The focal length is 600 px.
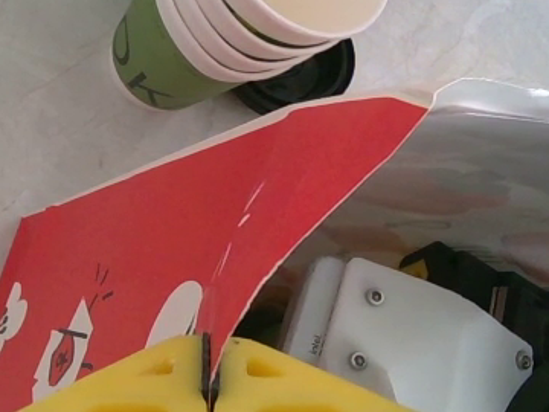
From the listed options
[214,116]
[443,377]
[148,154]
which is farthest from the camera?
[214,116]

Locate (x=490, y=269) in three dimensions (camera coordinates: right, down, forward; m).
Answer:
(0.065, 0.019, 0.192)

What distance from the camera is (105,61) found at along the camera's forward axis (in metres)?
0.343

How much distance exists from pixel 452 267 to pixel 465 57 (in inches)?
15.28

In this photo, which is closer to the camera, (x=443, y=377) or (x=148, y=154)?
(x=443, y=377)

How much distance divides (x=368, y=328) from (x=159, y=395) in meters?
0.113

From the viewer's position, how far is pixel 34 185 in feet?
1.020

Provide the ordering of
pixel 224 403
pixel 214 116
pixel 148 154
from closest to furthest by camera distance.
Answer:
pixel 224 403 → pixel 148 154 → pixel 214 116

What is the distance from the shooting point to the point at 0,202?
0.300 m

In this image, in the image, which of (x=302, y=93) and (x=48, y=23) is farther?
(x=302, y=93)

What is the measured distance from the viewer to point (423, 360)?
181 mm

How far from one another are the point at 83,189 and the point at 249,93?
0.117 m

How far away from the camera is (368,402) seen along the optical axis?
0.244 ft

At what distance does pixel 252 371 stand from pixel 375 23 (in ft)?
1.423

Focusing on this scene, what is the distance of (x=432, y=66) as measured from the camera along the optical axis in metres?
0.505

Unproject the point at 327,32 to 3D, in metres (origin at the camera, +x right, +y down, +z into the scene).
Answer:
(0.020, -0.067, 0.230)

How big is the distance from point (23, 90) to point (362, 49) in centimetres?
26.1

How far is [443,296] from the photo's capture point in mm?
186

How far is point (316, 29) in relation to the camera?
24.6 centimetres

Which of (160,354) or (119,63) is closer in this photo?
(160,354)

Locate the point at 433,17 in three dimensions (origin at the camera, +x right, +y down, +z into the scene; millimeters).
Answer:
(136, -162, 516)

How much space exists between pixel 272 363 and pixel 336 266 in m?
0.097

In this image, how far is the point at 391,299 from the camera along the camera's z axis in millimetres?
180
